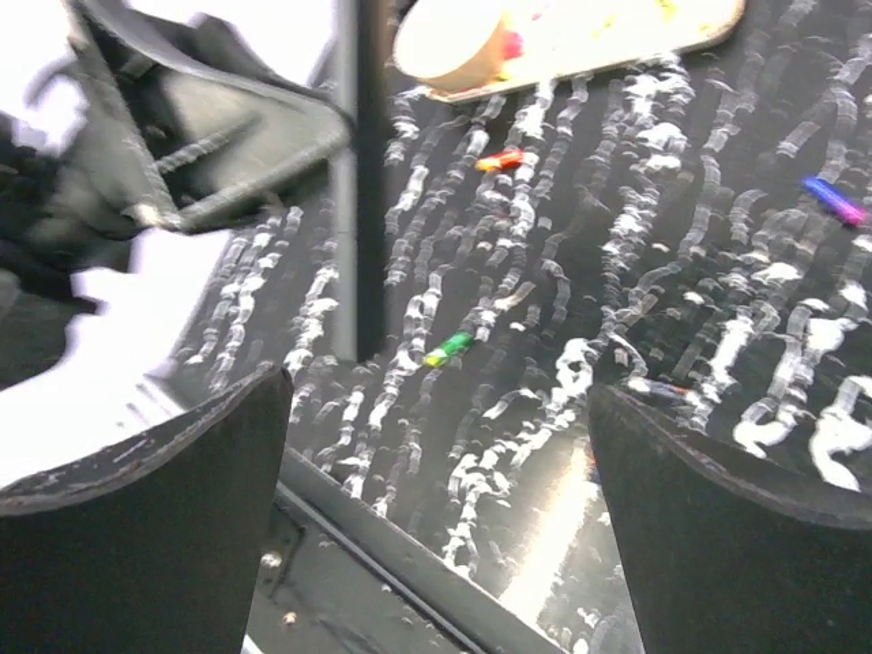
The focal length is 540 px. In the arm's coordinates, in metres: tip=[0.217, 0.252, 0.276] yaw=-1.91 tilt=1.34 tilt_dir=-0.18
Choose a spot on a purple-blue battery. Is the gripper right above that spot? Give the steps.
Purple-blue battery: pixel (852, 214)
Going straight down, the gripper lands at: (659, 497)
Offset right in the picture ≈ 0.147 m
Offset up in the picture ≈ 0.160 m
Picture right, in the arm's axes = (cos(yaw), sin(yaw)) = (cos(-1.91), sin(-1.91)) = (-0.333, -0.943)
Picture up, in the arm's axes = (-sin(yaw), cos(yaw)) = (0.943, -0.333)
Move = offset right * picture right + offset up * picture up = 0.147 * (-0.333, -0.943) + 0.160 * (0.943, -0.333) = (0.102, -0.192) m
Target = tip + move = (0.217, 0.252) + (0.102, -0.192) = (0.319, 0.060) m
Length of the move = sqrt(0.102^2 + (-0.192)^2) = 0.217 m
Lined up (within 0.02 m)? 0.217 >= 0.02, so no
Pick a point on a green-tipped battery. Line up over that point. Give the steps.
Green-tipped battery: pixel (461, 339)
Going straight down, the gripper lands at: (659, 497)
Offset right in the picture ≈ -0.140 m
Offset up in the picture ≈ 0.142 m
Picture right, in the arm's axes = (cos(yaw), sin(yaw)) = (cos(-1.91), sin(-1.91)) = (-0.333, -0.943)
Picture up, in the arm's axes = (-sin(yaw), cos(yaw)) = (0.943, -0.333)
Move = offset right * picture right + offset up * picture up = -0.140 * (-0.333, -0.943) + 0.142 * (0.943, -0.333) = (0.181, 0.085) m
Target = tip + move = (0.217, 0.252) + (0.181, 0.085) = (0.398, 0.337) m
Length of the move = sqrt(0.181^2 + 0.085^2) = 0.200 m
Lined up before the move (within 0.02 m)? 0.200 >= 0.02, so no
